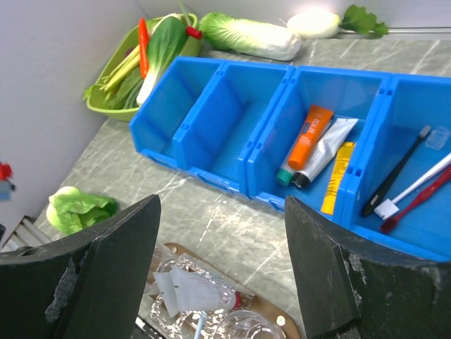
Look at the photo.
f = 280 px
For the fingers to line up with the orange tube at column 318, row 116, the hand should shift 16.8 cm to the right.
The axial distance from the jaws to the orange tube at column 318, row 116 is 32.7 cm.
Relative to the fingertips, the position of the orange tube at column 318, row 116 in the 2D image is higher.
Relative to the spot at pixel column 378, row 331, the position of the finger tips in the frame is higher.
